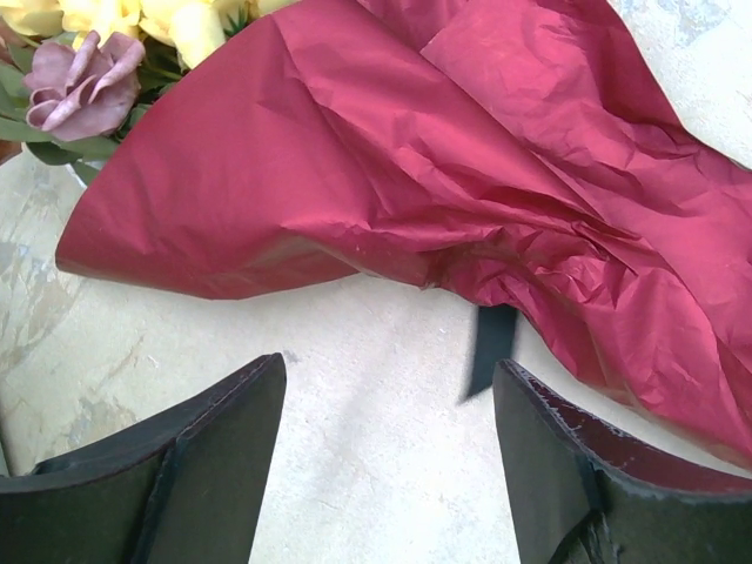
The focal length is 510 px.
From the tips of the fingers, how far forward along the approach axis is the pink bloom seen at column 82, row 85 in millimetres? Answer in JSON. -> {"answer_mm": 113}
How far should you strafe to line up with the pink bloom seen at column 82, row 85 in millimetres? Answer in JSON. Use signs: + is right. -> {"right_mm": -125}
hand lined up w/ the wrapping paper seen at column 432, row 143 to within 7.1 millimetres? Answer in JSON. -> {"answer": false}
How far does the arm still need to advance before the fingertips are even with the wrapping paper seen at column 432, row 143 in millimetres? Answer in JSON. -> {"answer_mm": 105}
